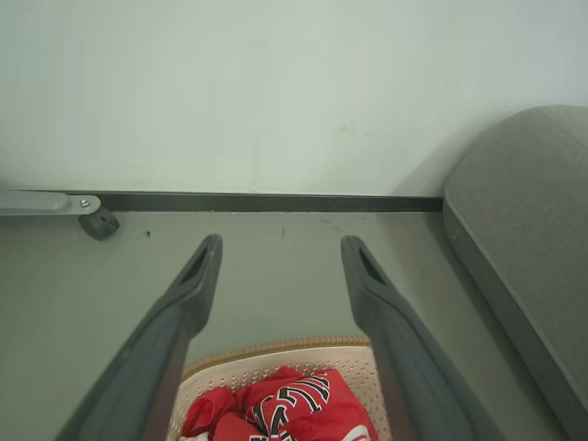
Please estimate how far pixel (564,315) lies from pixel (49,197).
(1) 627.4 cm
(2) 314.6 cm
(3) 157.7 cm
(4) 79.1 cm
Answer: 4
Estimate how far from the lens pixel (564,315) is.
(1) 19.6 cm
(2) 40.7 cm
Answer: 2
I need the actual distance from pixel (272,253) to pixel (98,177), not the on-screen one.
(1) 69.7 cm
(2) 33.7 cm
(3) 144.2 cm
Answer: 2
